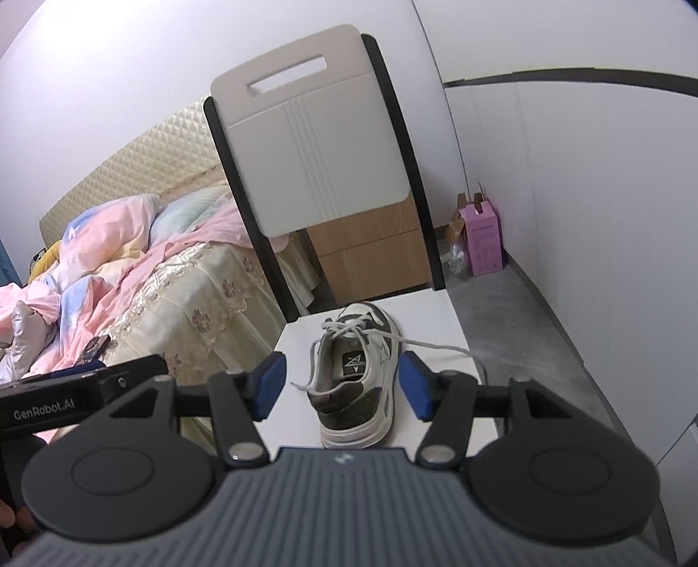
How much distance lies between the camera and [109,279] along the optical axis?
842 mm

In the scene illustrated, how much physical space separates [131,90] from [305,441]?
181.9 cm

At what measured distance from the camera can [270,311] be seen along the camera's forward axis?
0.957 m

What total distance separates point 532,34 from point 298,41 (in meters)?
0.482

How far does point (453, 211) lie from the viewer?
5.059ft

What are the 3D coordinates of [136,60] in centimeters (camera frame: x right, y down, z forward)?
(-106.8, -115.3, 115.8)

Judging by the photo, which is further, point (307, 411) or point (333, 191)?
point (333, 191)

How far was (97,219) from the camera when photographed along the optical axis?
0.967 metres

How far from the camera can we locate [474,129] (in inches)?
42.69

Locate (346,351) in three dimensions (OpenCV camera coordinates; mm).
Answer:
(8, 99, 449)

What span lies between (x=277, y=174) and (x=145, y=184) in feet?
3.970

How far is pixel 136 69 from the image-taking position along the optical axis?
118.1cm

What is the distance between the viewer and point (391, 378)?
1.390 feet

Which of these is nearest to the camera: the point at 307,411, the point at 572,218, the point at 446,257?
the point at 307,411

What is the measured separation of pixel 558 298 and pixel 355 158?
70.3 cm

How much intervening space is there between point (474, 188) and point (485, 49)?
0.741 meters

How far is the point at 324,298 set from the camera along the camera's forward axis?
55.67 inches

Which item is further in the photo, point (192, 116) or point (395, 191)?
point (192, 116)

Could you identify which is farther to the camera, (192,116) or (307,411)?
(192,116)

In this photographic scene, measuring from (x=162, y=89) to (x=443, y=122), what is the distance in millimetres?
1393

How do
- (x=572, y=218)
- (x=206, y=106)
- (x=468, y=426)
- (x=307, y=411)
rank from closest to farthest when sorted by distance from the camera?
(x=468, y=426)
(x=307, y=411)
(x=206, y=106)
(x=572, y=218)

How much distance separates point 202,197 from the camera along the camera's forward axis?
115.3 cm

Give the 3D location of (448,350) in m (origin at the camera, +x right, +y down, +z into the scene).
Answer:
(0.163, 0.104, 0.466)
